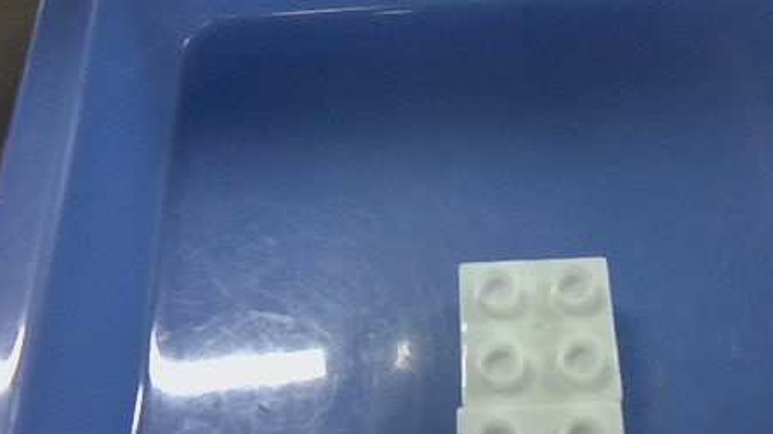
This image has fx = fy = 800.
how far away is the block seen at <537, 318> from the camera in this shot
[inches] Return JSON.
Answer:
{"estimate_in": 6.5}
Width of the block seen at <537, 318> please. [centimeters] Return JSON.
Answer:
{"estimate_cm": 3.1}
